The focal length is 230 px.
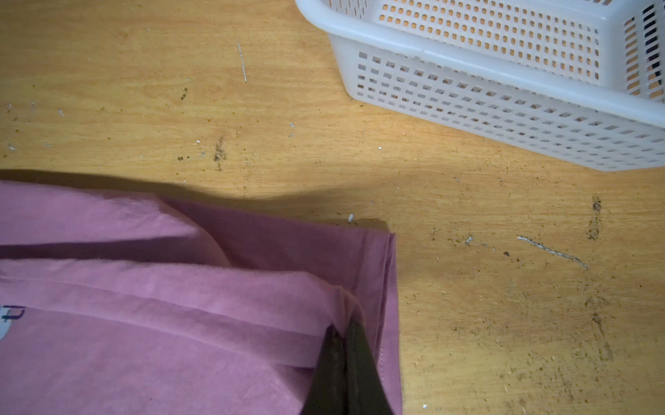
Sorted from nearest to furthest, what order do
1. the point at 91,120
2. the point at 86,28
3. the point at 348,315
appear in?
the point at 348,315 < the point at 91,120 < the point at 86,28

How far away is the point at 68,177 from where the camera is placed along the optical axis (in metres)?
0.216

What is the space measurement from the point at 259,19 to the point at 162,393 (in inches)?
13.71

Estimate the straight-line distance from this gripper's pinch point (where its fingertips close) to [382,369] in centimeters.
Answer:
11.4

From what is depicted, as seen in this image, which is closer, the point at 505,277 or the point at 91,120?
the point at 505,277

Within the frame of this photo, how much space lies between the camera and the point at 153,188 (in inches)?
8.52

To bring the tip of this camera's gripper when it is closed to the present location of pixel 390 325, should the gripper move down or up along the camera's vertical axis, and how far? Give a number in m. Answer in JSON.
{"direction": "down", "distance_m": 0.040}

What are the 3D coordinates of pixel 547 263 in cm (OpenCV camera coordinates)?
(19.4, 4.9, 21.2)

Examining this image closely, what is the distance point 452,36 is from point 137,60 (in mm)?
356

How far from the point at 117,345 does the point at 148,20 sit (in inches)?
12.43

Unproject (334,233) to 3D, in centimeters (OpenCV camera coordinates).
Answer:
(0.0, 2.3, 20.5)

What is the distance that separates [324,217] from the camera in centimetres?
21.5

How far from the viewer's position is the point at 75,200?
0.187 m

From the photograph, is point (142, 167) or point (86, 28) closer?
point (142, 167)

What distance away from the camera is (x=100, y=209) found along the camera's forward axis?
18.5cm

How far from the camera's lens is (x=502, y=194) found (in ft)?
0.746

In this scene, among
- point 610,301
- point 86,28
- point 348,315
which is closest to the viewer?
point 348,315

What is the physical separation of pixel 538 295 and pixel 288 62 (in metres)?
0.325

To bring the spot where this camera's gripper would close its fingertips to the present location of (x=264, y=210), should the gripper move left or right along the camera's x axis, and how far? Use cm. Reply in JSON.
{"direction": "left", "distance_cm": 6.5}

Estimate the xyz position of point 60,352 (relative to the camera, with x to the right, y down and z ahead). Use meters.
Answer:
(-0.201, 0.101, 0.171)

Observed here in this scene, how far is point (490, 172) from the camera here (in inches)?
9.17

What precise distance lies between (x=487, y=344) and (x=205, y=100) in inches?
13.40

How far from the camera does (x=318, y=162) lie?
22.9 cm

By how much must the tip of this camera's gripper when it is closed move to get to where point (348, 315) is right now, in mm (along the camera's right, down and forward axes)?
(5, -9, 1)

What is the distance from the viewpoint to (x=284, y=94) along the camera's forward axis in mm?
248

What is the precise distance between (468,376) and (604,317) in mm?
133
